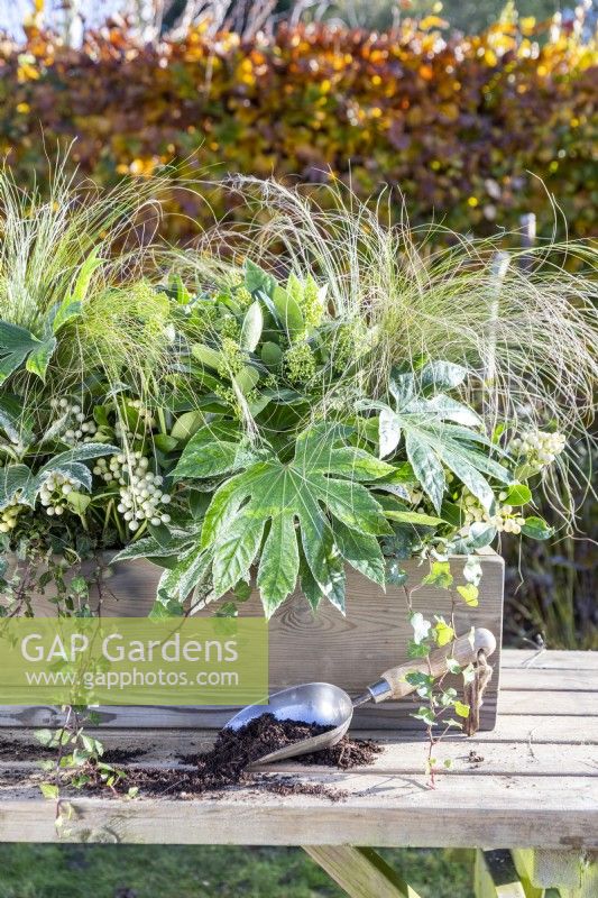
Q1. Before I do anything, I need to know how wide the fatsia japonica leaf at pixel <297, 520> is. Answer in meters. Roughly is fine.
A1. 0.2

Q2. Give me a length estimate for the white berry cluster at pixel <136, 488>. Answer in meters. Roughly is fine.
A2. 0.1

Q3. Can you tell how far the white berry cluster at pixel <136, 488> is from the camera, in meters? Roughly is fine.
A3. 1.5

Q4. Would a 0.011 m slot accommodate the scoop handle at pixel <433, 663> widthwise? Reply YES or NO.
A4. NO

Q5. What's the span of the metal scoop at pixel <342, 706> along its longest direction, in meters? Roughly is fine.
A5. 0.3

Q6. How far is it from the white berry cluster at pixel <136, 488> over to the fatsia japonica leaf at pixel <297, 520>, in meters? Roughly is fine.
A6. 0.2

